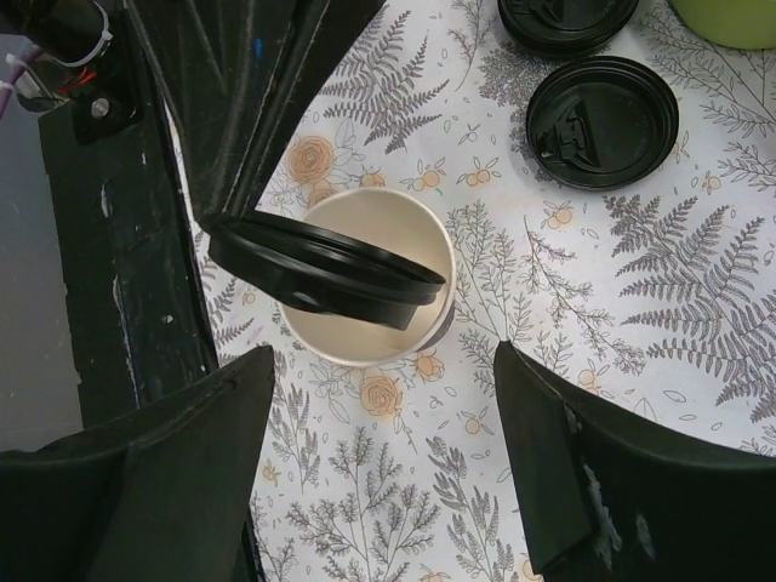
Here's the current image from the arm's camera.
camera-nearest of the black lid at (317, 269) and the cup at (381, 217) - the black lid
the black lid at (317, 269) longest dimension - 6.6 centimetres
the cup at (381, 217) to the black lid at (317, 269) straight line - 12.5 centimetres
